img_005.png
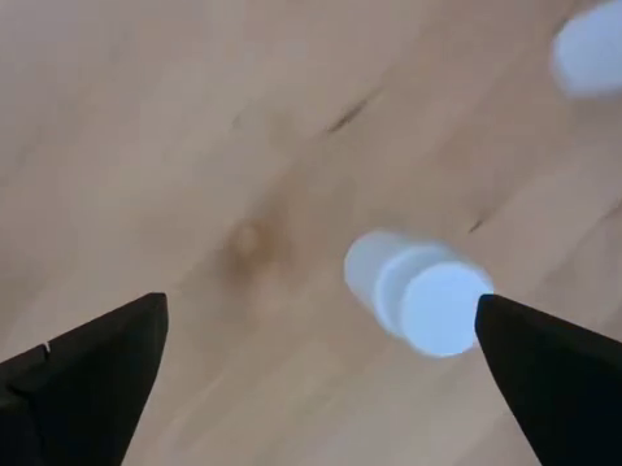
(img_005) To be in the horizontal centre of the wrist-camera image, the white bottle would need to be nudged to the left.
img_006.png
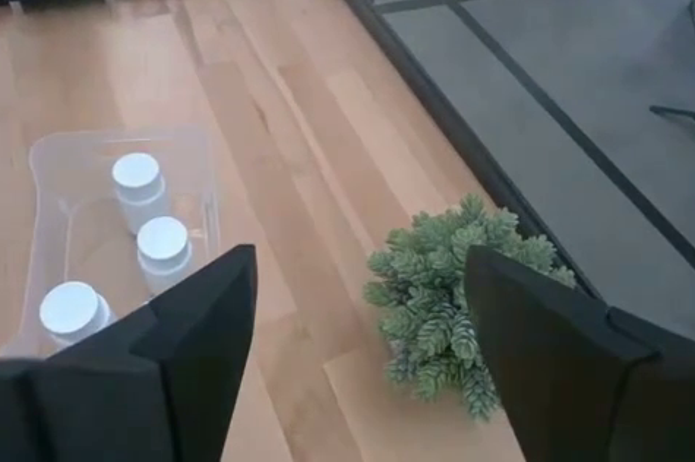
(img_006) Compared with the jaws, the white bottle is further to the left in the image.
